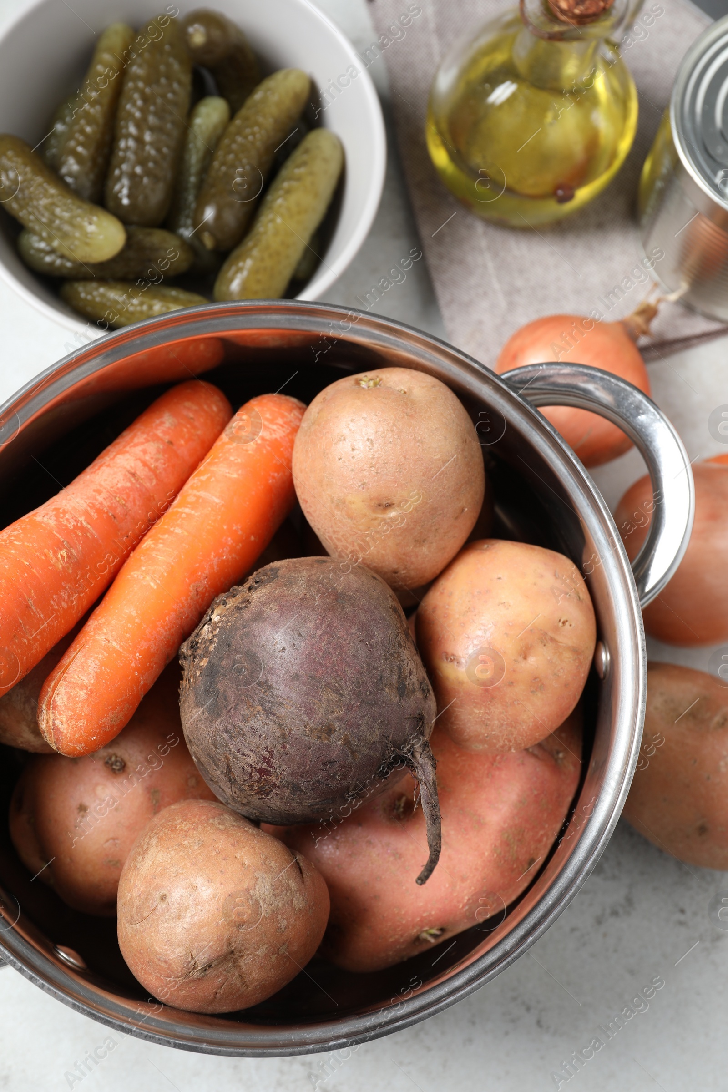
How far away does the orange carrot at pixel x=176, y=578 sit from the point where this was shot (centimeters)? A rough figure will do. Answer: 35cm
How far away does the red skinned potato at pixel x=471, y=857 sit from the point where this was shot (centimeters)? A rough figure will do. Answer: 35cm
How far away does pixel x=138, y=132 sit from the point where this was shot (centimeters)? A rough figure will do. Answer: 41cm
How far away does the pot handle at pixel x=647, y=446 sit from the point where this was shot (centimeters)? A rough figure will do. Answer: 34cm
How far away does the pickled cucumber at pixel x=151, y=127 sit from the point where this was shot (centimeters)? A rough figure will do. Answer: 41cm
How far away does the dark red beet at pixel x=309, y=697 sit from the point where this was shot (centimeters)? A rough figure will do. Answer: 31cm
